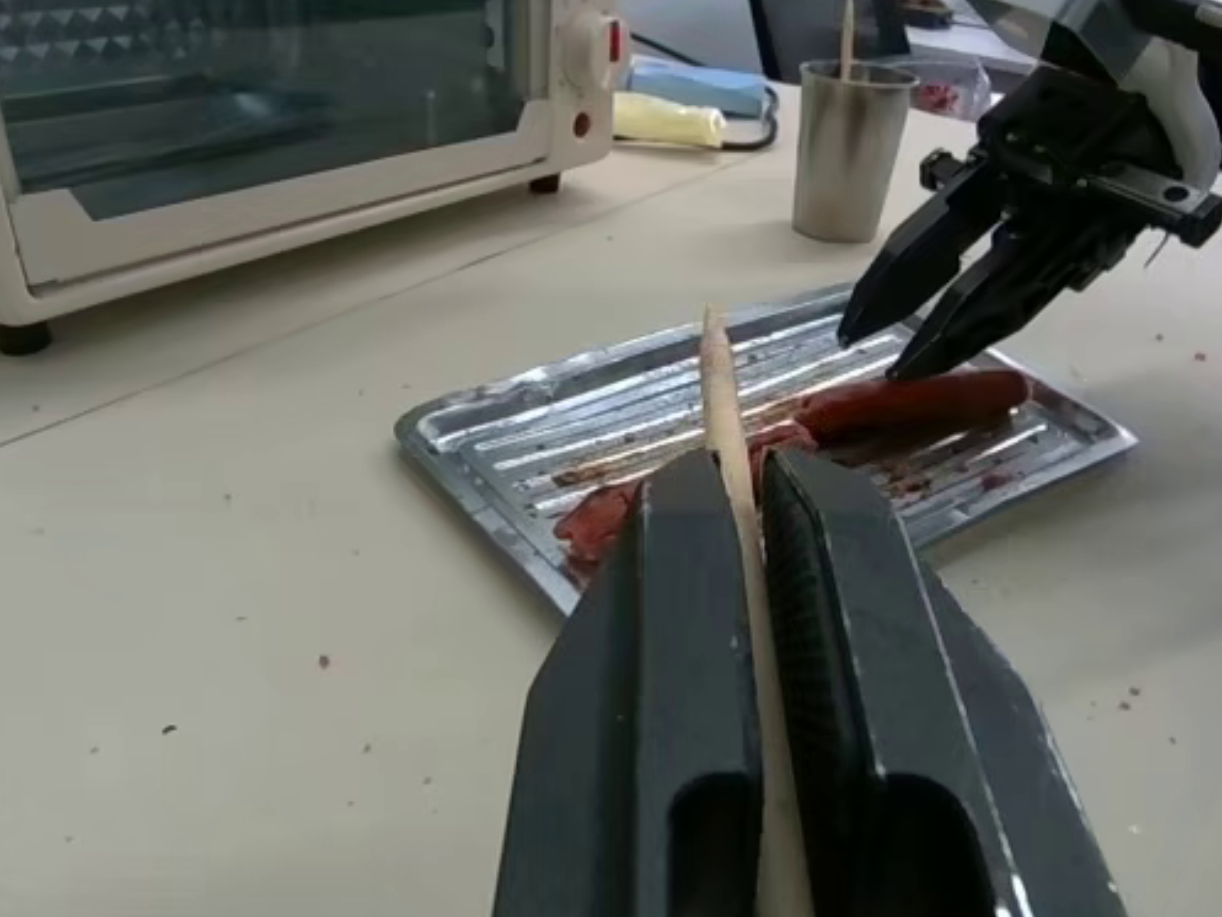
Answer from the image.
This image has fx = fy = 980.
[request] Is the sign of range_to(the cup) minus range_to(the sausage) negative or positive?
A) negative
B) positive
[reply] B
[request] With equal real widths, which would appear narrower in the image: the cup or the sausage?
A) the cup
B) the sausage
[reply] A
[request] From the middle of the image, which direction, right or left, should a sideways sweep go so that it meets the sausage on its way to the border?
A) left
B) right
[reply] B
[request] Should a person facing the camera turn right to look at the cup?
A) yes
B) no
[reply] B
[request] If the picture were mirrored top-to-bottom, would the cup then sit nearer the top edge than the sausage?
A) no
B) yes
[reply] A
